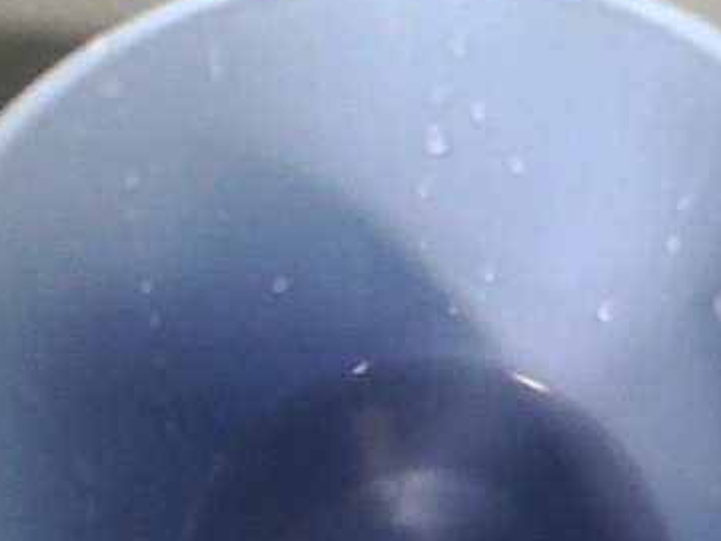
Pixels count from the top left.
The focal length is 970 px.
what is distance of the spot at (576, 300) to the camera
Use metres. I'd say 0.140 metres.
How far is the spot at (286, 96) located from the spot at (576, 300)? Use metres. ~0.051 metres
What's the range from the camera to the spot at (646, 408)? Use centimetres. Looks like 13.4 centimetres.
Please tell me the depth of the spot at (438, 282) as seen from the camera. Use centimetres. Roughly 14.9 centimetres from the viewpoint.
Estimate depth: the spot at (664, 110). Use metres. 0.115 metres from the camera.
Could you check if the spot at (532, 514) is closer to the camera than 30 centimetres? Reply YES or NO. YES.
